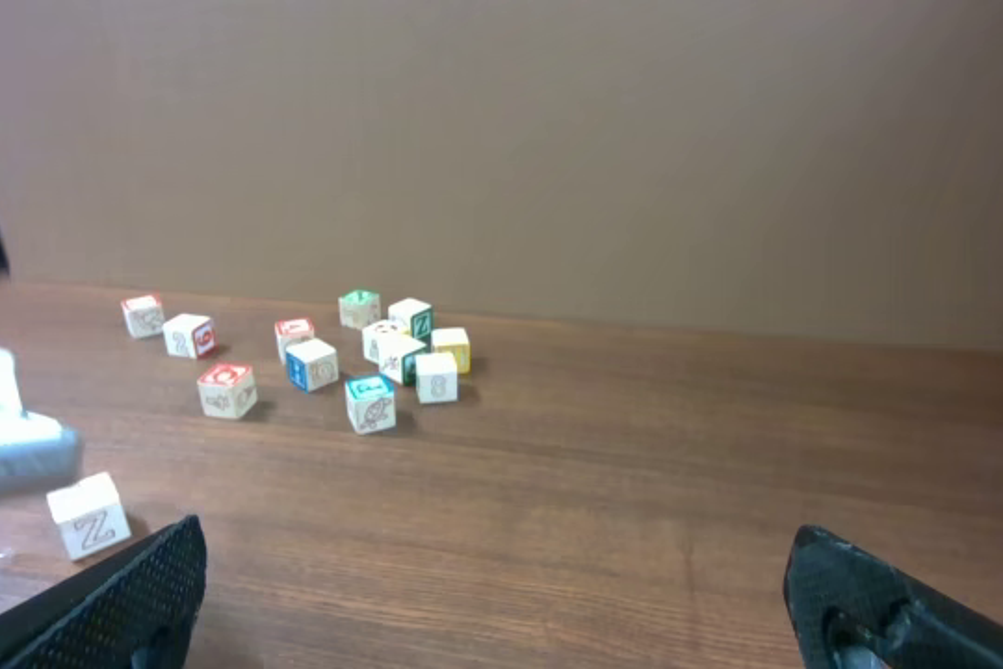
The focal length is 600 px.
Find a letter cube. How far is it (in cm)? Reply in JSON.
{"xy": [366, 391], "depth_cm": 43.2}
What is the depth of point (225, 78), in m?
0.577
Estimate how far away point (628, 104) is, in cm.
54.4
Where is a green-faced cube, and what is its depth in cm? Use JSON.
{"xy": [413, 313], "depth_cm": 55.4}
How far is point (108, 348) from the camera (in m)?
0.539
